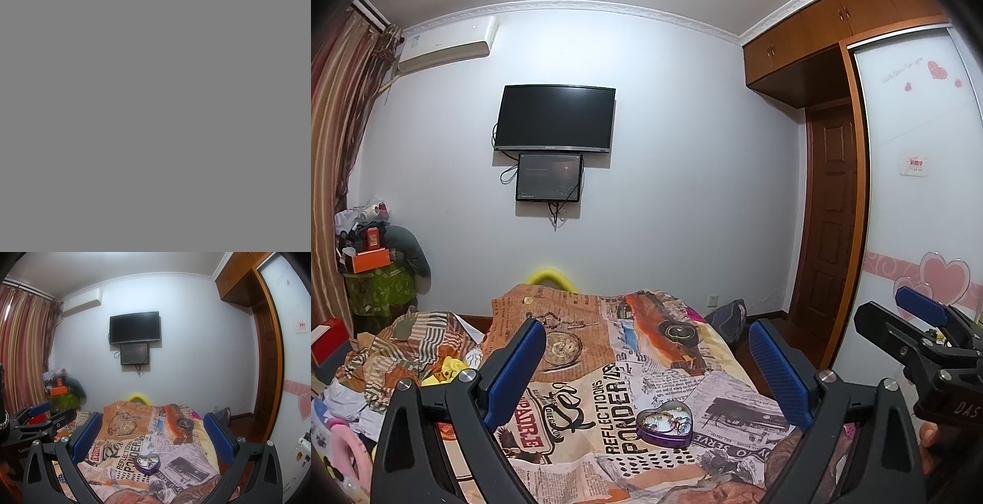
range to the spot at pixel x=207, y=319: 4.9 ft
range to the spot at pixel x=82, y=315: 5.3 ft
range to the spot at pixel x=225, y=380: 5.2 ft
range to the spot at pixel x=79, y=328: 5.4 ft
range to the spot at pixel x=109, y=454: 1.5 ft
